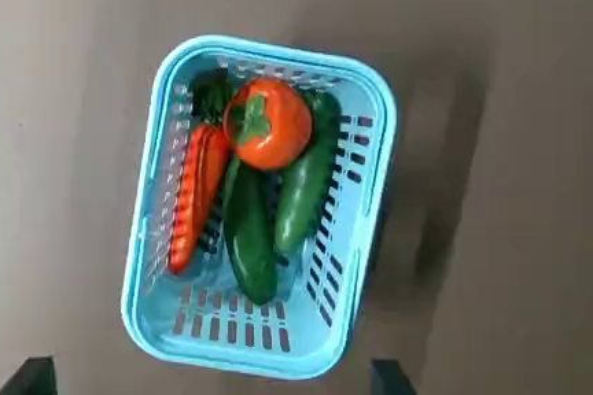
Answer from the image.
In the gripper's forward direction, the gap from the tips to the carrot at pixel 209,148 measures 39.2 cm.
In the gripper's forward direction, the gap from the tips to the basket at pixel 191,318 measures 34.3 cm.
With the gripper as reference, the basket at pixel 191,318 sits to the left.
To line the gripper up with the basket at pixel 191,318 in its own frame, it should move 4.5 cm to the left and 12.2 cm down.
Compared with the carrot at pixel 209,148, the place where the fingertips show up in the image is lower.
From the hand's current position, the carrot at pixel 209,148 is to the left.
